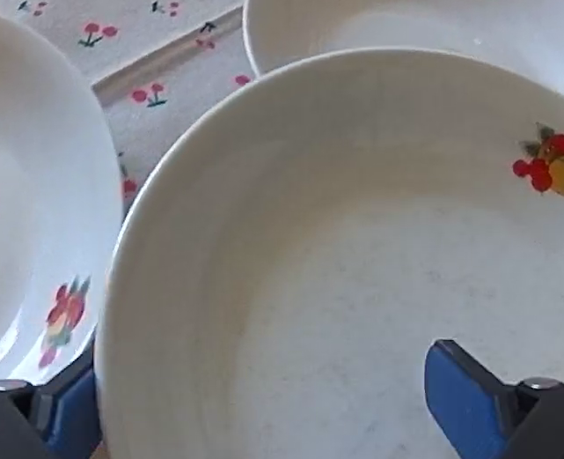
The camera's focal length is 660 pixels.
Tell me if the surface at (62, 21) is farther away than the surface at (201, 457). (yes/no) yes
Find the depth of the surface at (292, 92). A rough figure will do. around 0.16 meters
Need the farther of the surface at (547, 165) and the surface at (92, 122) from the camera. the surface at (92, 122)
